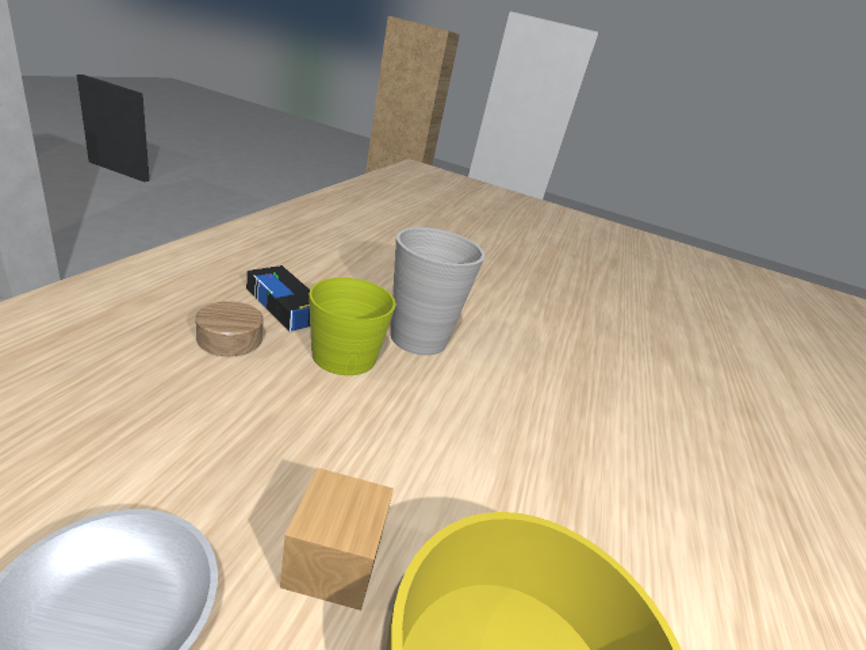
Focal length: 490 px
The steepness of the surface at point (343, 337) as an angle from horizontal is 83 deg.
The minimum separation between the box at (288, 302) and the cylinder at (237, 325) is 2.2 cm.
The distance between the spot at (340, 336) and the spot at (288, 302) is 8.5 cm.
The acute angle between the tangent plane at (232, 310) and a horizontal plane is 0 deg.
